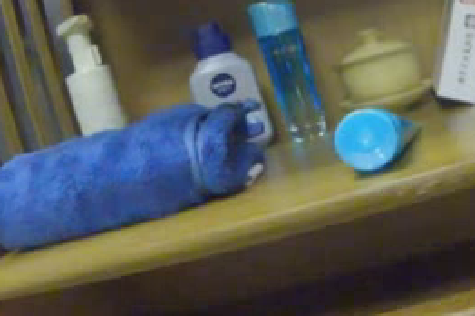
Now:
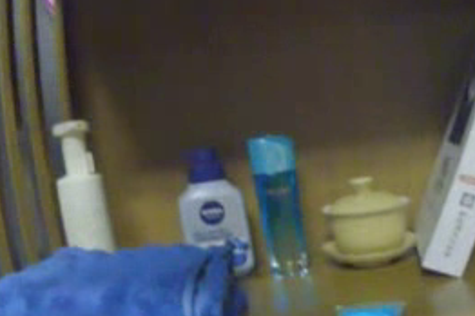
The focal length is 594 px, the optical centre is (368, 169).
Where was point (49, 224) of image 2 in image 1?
[62, 121]
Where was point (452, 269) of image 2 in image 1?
[468, 95]
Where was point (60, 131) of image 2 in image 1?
[64, 30]
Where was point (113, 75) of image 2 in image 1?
out of view
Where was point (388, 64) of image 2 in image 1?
out of view
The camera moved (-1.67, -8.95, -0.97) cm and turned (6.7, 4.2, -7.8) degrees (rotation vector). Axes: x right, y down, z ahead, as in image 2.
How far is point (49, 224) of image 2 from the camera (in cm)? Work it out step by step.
Match in image 1: (62, 121)
Lens distortion: too large to triangulate
Depth ≈ 47.5 cm
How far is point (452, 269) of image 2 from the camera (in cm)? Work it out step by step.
Match in image 1: (468, 95)
Lens distortion: too large to triangulate
Depth ≈ 45.5 cm
